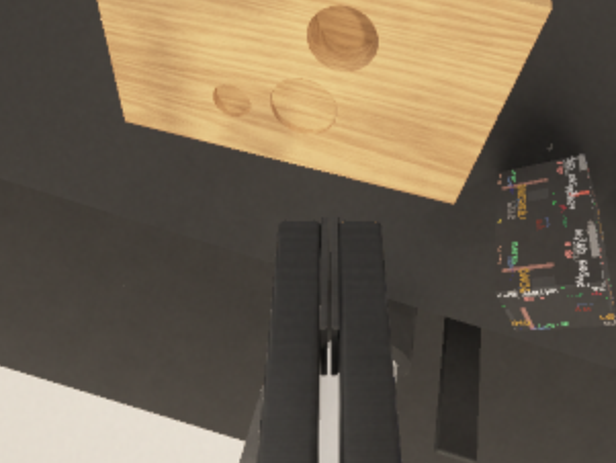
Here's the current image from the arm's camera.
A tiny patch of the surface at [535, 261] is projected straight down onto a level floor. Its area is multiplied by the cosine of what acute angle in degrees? Approximately 90 deg
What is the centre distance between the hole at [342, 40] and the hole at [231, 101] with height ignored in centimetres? Approximately 6.6 centimetres
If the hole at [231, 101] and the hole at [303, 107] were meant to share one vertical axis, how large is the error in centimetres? Approximately 3.5 centimetres
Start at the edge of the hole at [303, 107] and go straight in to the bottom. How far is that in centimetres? Approximately 0.4 centimetres
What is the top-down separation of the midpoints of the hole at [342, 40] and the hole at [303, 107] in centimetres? Approximately 4.1 centimetres
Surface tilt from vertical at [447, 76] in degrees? Approximately 90 deg
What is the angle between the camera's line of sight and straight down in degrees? Approximately 54 deg
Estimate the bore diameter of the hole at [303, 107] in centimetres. Approximately 3.2 centimetres
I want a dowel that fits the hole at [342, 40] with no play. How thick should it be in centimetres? Approximately 3.0 centimetres
